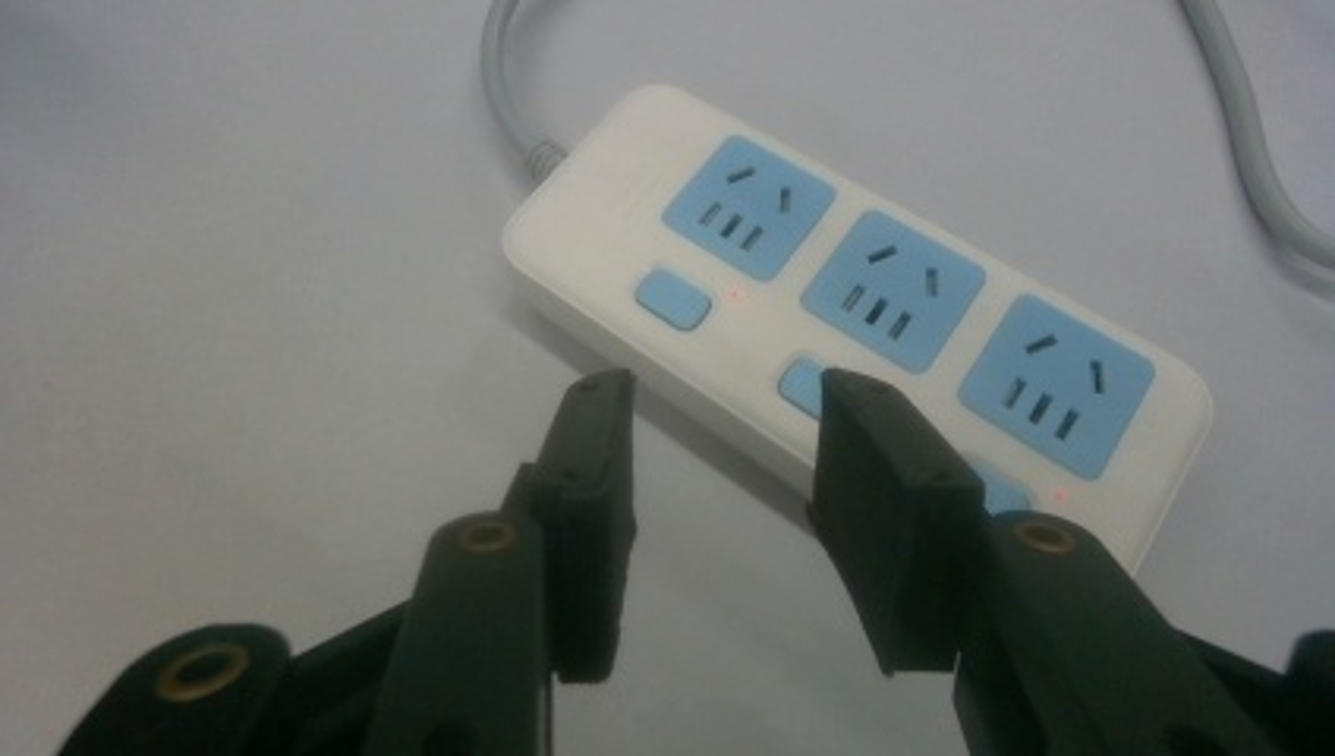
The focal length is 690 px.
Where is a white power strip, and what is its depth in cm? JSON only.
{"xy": [728, 269], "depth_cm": 17.1}
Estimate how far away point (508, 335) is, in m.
0.201
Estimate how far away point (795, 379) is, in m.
0.159
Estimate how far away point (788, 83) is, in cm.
23.0
